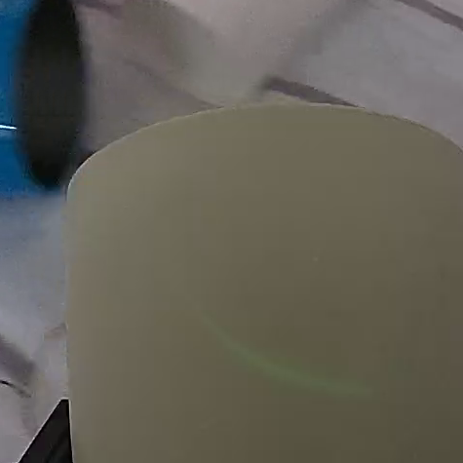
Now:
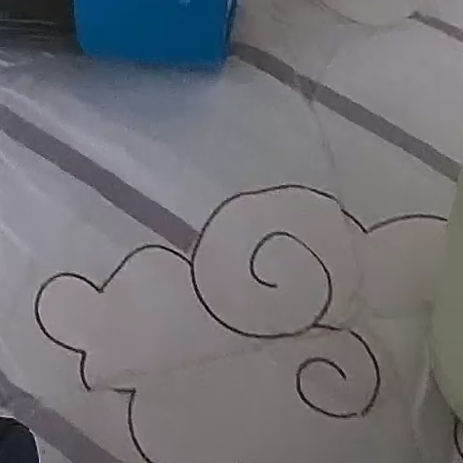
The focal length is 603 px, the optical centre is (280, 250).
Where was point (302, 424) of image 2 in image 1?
out of view
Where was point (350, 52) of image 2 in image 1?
hidden
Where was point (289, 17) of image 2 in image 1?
[135, 111]
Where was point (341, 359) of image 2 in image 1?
out of view
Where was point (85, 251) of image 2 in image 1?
out of view
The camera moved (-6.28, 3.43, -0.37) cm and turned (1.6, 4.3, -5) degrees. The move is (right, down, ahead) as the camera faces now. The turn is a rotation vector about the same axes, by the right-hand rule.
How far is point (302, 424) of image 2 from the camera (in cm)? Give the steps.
Match in image 1: out of view, so can't triangulate
Estimated depth ~ 13.6 cm
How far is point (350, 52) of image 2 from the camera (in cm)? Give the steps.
Match in image 1: hidden, so can't triangulate
Estimated depth ~ 19.4 cm
